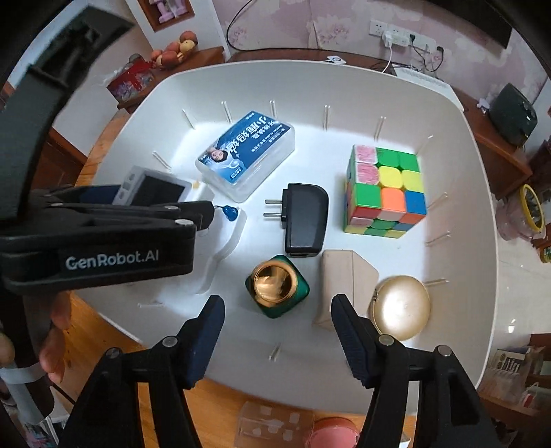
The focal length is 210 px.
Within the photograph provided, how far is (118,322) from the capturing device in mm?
93

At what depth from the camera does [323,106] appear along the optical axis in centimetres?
17.6

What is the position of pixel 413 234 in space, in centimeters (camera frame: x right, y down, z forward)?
(12.3, -0.8, 16.5)

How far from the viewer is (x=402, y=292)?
139mm

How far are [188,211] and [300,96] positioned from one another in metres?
0.160

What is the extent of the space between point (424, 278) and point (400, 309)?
0.140 feet

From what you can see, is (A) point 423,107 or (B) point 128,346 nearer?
(A) point 423,107

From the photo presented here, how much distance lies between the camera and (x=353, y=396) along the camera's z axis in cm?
8.2

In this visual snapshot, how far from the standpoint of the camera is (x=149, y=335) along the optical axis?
9.6 cm

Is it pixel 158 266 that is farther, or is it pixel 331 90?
pixel 331 90

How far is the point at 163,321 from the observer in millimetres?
134

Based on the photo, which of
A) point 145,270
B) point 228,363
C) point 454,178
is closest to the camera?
point 145,270

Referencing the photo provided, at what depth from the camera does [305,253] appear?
0.511ft

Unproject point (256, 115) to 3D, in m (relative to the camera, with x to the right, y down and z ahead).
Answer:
(-0.022, -0.126, 0.181)

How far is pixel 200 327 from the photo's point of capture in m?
0.083

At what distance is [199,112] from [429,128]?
25.9 centimetres

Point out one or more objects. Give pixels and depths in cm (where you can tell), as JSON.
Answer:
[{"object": "black charger plug", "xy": [303, 217], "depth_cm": 15.7}, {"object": "bin floor", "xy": [396, 255], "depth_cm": 16.3}, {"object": "blue card box", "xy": [246, 159], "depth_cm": 16.8}, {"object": "clear container", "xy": [272, 427]}, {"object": "gold round lid", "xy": [401, 307], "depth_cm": 13.6}, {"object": "beige box", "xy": [344, 279], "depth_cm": 14.0}]
